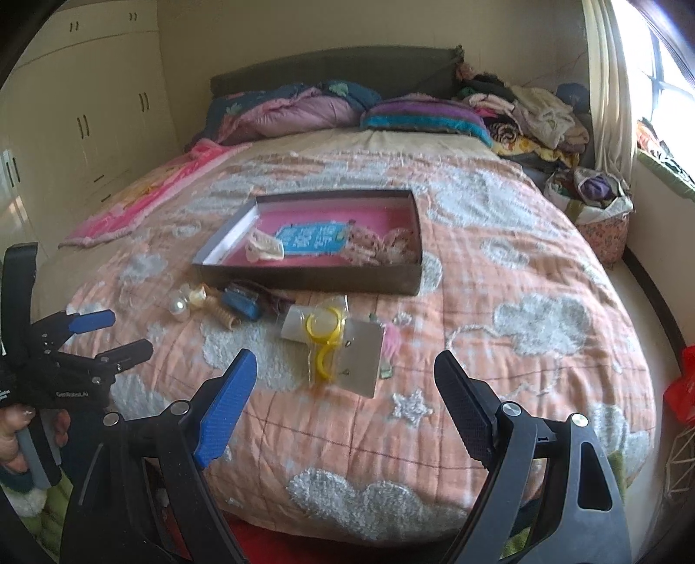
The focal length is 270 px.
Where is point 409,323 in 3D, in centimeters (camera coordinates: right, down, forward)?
(6.6, 4.1, 26.8)

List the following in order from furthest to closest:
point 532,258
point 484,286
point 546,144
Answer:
point 546,144 > point 532,258 > point 484,286

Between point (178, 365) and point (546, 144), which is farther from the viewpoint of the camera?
point (546, 144)

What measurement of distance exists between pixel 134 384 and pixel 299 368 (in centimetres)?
22.0

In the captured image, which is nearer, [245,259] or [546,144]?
[245,259]

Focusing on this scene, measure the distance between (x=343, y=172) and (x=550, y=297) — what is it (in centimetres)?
54.8

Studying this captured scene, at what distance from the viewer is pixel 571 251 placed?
12.63 inches

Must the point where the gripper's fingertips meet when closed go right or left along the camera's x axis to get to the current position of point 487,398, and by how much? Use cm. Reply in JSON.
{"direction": "right", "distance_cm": 5.0}

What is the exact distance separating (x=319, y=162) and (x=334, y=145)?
0.990 ft

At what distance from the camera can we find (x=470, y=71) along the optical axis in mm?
1311

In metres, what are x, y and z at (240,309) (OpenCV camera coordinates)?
(-0.117, 0.028, 0.281)

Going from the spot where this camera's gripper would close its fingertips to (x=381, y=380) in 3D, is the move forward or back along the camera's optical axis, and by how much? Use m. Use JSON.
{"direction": "forward", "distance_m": 0.098}

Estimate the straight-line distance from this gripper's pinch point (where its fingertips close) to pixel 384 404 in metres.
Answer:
0.11

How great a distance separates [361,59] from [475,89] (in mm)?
914

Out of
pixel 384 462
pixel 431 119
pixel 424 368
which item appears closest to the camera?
pixel 384 462

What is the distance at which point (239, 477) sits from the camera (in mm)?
180

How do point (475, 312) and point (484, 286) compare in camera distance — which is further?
point (484, 286)

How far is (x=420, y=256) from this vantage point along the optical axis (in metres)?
0.28

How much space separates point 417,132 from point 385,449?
1262 mm

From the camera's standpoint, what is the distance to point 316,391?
0.23 meters

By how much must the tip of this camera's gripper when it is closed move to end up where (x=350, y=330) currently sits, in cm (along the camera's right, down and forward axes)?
(0.3, 0.3, 9.4)

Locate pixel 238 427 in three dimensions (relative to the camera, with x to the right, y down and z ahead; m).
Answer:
(-0.096, 0.130, 0.202)

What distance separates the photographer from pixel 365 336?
21.4 cm

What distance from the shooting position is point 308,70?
162.2cm

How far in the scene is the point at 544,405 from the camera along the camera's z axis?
0.589ft

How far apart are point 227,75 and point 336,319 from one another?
2.65 m

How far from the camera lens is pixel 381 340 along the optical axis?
204 mm
